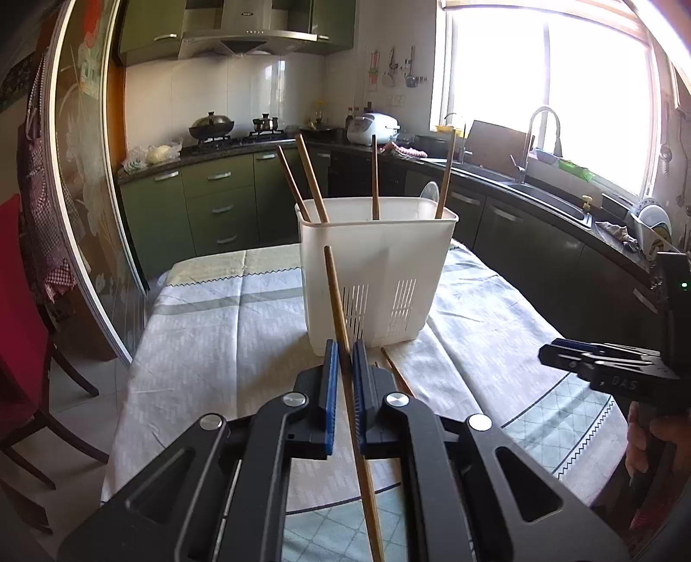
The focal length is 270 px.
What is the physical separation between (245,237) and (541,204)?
67.83 inches

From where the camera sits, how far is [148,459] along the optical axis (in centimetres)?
15.6

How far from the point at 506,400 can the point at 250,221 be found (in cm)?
177.5

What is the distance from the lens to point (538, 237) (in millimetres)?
707

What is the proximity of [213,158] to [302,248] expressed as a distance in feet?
4.996

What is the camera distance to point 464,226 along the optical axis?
94.9 cm

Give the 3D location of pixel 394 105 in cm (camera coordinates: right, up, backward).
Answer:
(36.4, 127.6, -157.6)

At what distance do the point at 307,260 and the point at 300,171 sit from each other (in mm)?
1703

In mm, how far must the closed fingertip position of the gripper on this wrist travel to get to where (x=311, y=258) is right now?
101

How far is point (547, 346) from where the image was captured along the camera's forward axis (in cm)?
17.5

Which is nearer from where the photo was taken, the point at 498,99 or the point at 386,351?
the point at 386,351

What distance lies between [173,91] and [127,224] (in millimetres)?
1055

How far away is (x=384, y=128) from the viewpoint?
1.415 m

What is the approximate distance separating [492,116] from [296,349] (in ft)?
5.539

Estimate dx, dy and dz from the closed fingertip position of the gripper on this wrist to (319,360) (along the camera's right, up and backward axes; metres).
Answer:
(-0.026, -0.050, -0.153)

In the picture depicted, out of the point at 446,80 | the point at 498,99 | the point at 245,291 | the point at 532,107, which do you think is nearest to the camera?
the point at 245,291

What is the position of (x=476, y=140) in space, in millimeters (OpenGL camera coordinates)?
(749, 806, -1207)

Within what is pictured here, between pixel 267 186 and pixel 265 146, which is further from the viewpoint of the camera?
pixel 267 186

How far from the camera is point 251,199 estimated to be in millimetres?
1628

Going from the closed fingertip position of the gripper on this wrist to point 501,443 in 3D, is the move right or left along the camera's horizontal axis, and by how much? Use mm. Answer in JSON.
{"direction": "right", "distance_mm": 42}

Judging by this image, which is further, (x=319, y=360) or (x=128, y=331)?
(x=128, y=331)

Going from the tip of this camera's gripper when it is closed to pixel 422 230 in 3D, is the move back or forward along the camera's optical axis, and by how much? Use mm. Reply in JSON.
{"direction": "forward", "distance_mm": 86}

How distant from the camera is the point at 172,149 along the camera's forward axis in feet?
4.349

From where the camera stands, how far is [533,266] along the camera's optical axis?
0.756 m

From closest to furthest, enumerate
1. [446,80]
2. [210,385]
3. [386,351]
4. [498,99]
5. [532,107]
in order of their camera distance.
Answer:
[210,385], [386,351], [532,107], [498,99], [446,80]

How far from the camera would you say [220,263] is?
1.443 feet

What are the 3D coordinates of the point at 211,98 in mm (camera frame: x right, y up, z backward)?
(-1003, 1400, -1474)
